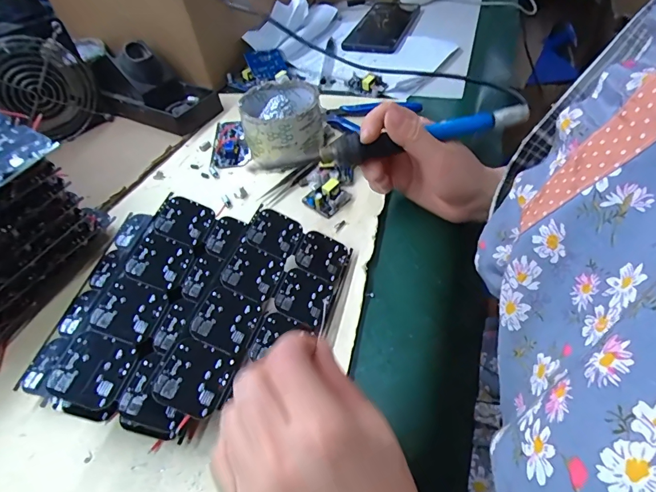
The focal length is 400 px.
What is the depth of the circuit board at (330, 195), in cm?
36.9
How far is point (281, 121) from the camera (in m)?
0.389
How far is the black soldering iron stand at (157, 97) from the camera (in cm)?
49.0
